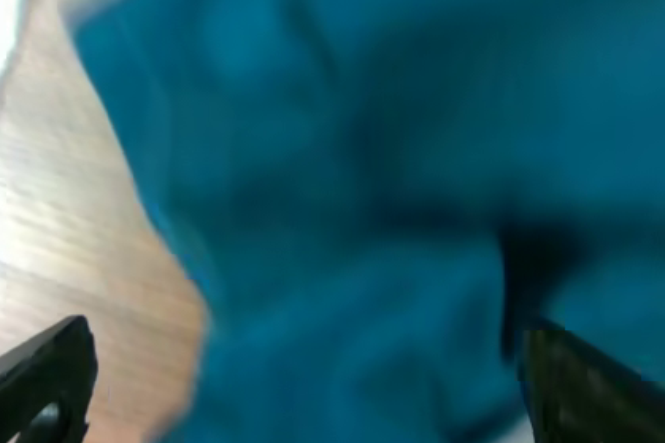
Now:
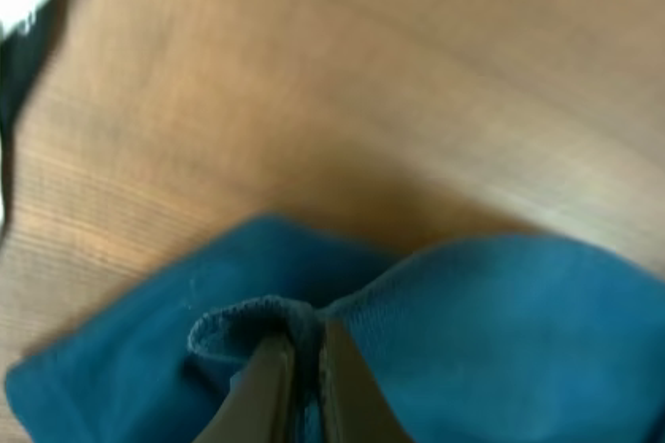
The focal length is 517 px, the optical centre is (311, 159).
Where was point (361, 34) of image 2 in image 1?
out of view
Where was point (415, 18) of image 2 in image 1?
out of view
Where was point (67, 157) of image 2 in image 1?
out of view
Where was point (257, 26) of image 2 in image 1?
out of view
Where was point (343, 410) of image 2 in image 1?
on the gripper
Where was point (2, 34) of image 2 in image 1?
out of view
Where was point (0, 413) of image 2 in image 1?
[76, 74]
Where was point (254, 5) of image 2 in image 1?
out of view
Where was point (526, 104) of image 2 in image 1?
out of view
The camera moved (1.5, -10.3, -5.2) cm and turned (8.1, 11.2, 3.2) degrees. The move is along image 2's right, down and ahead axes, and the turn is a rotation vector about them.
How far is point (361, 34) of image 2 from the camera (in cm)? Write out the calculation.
Match in image 1: out of view, so can't triangulate
Depth by eye ≈ 23.6 cm
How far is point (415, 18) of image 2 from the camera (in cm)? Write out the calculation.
Match in image 1: out of view, so can't triangulate
Depth by eye ≈ 24.3 cm
